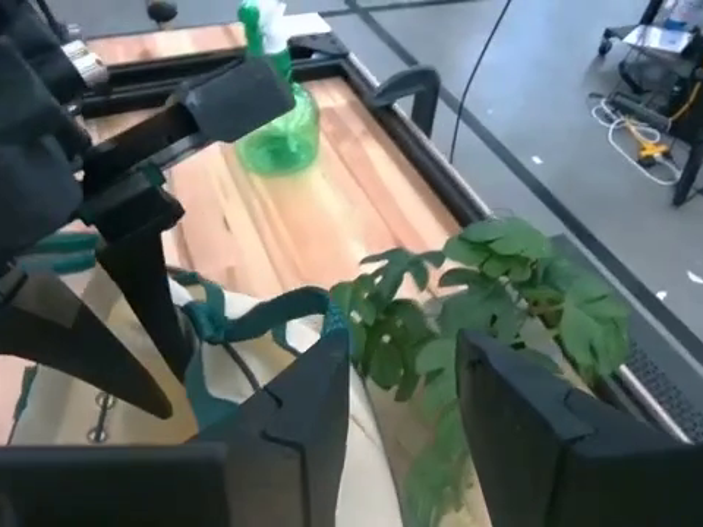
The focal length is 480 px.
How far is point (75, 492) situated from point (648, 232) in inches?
78.34

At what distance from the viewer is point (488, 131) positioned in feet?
6.645

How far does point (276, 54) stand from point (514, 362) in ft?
1.249

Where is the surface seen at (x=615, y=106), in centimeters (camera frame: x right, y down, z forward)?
(124.2, -73.9, 218.9)

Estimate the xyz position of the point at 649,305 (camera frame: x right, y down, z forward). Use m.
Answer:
(0.946, 0.132, 1.475)

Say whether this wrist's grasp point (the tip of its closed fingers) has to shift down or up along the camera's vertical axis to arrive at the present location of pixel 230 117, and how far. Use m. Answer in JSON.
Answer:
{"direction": "up", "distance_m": 0.066}

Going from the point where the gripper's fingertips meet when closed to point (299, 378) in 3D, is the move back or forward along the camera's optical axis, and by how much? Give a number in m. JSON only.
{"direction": "back", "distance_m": 0.031}

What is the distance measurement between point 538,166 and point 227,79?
194.7 centimetres

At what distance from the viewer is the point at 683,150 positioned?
1.994 m

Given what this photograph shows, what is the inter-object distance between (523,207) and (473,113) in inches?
23.78

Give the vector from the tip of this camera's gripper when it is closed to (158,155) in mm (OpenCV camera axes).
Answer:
(-78, -56, 54)

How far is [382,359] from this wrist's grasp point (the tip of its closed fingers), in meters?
0.162

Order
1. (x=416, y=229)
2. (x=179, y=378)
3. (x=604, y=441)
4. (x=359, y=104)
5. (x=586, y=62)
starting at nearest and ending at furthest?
(x=604, y=441) < (x=179, y=378) < (x=416, y=229) < (x=359, y=104) < (x=586, y=62)

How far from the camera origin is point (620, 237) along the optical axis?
1.659m

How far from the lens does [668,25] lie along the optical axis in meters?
2.319

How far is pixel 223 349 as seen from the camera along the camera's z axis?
19.1cm

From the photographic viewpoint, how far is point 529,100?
2.208 metres

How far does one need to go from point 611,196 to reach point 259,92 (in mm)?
1950

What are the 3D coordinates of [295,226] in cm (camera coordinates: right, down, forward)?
(-5.1, -3.4, 43.7)

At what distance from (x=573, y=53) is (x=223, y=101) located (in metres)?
2.899

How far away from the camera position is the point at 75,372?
0.536 feet

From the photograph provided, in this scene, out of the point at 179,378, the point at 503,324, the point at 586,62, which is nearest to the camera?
the point at 179,378

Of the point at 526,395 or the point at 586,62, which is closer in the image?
the point at 526,395

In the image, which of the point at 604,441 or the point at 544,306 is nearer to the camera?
the point at 604,441

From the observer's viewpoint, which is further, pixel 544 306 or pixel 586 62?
pixel 586 62

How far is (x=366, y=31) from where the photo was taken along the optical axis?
8.337 ft

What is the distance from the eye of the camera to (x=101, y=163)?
15.8 centimetres
